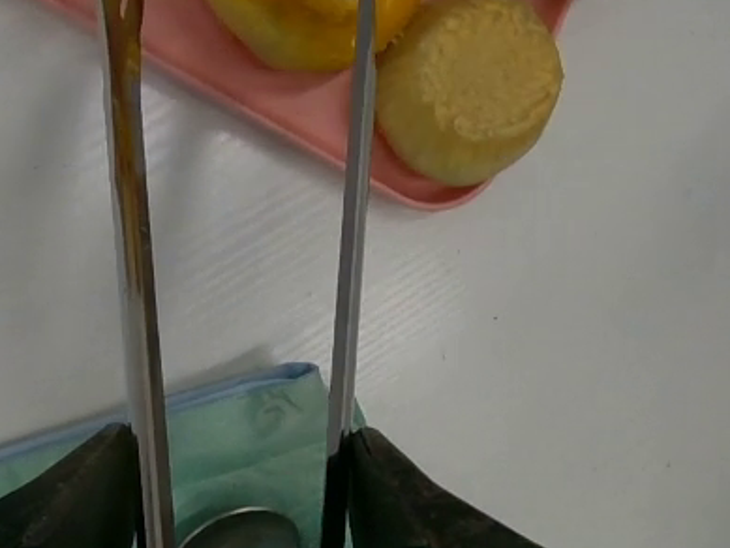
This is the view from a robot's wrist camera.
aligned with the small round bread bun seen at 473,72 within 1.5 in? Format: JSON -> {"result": false}
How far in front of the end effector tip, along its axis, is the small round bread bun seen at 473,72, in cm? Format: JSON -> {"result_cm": 13.8}
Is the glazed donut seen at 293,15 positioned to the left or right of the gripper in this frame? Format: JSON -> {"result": "right"}
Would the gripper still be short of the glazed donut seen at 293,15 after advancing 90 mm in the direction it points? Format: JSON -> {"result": true}
